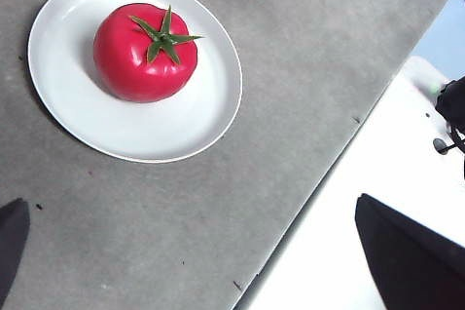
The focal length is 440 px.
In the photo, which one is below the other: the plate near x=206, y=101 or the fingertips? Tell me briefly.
In the photo, the fingertips are below the plate near x=206, y=101.
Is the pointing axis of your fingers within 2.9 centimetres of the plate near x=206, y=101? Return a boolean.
false
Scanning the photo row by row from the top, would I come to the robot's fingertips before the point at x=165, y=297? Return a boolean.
True.
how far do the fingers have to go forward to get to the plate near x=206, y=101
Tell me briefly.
It's 27.3 centimetres.
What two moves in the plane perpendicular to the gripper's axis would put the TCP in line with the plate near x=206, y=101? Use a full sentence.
It's 1.0 centimetres right and 7.0 centimetres down in the gripper's frame.
